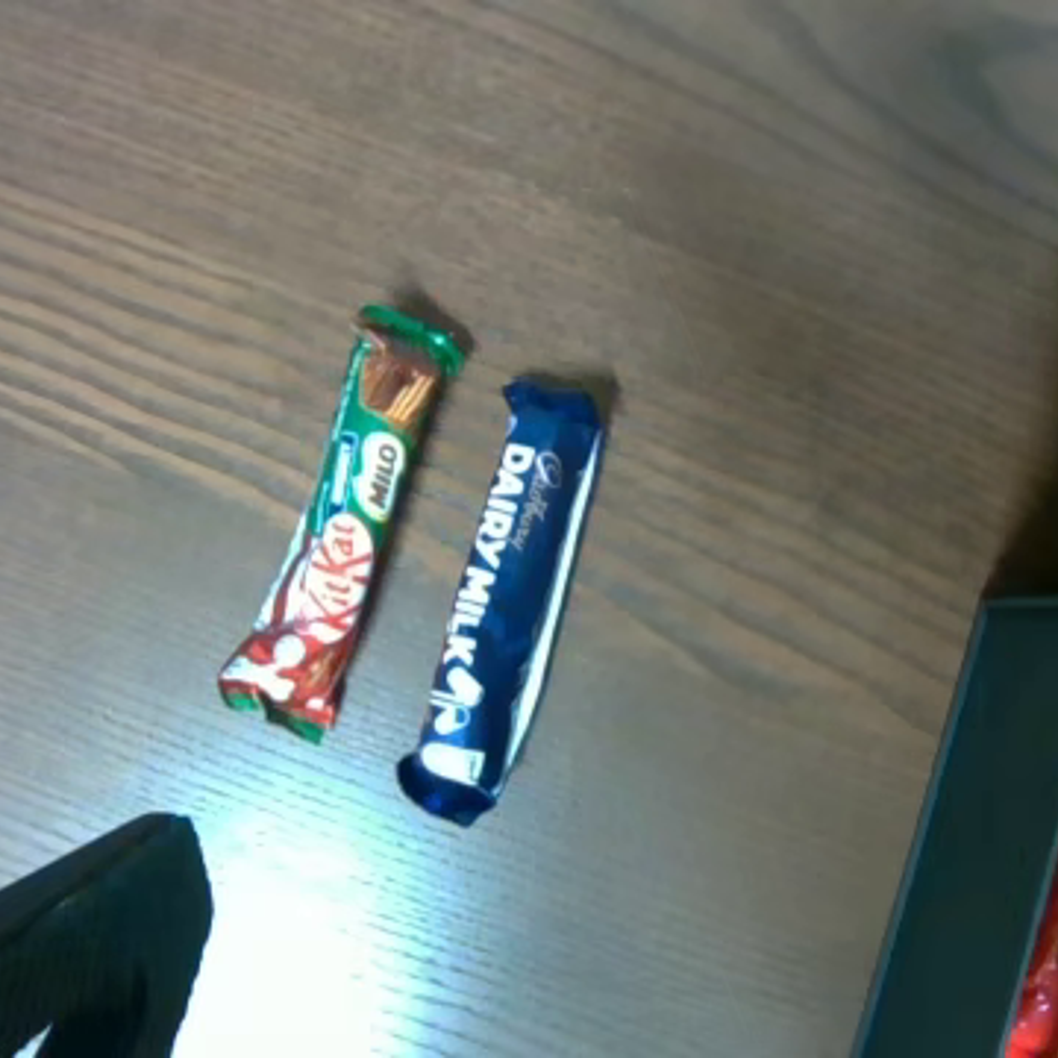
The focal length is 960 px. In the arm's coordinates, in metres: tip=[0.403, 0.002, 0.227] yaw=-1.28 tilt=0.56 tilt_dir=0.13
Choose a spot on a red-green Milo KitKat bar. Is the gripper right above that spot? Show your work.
Red-green Milo KitKat bar: pixel (280, 677)
Where the gripper would land: (561, 696)
Offset right in the picture: about -0.089 m
Offset up in the picture: about 0.007 m
Picture right, in the arm's axes = (cos(yaw), sin(yaw)) = (cos(-1.28), sin(-1.28)) = (0.287, -0.958)
Picture up, in the arm's axes = (-sin(yaw), cos(yaw)) = (0.958, 0.287)
Move = offset right * picture right + offset up * picture up = -0.089 * (0.287, -0.958) + 0.007 * (0.958, 0.287) = (-0.019, 0.087) m
New position = tip + move = (0.403, 0.002) + (-0.019, 0.087) = (0.384, 0.089) m
Length of the move = sqrt((-0.019)^2 + 0.087^2) = 0.089 m
Lined up (within 0.02 m)? 0.089 >= 0.02, so no
